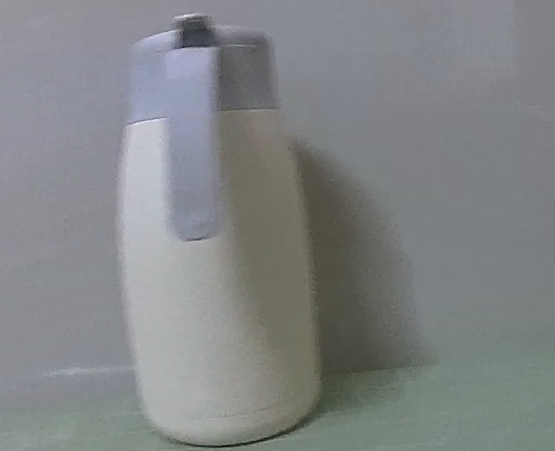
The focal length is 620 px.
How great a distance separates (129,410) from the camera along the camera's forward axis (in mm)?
455

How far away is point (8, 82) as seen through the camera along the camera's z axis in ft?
1.589

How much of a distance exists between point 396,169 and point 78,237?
0.260 meters

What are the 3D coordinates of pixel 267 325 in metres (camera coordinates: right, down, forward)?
(-0.006, 0.061, 0.377)

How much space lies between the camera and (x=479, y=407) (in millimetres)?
398

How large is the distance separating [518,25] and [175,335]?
364 mm

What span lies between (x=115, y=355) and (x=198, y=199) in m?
0.240

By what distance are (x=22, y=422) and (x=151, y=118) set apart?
25.8 cm

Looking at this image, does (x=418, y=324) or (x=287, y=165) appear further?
(x=418, y=324)

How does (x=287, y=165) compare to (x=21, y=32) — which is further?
(x=21, y=32)

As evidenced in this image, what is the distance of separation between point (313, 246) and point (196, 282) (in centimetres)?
15.0

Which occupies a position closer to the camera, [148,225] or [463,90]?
[148,225]

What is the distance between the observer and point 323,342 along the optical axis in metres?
0.500

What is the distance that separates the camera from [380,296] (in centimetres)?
49.6

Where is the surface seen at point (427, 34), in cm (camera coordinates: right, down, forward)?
(11.4, -15.8, 47.8)

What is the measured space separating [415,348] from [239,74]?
0.271 m

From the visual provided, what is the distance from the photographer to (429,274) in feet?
1.621

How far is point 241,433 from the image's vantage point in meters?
0.376

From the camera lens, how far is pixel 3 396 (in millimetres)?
505

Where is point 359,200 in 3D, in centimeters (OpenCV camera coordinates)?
(6.4, -2.0, 49.0)

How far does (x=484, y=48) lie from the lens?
478 mm
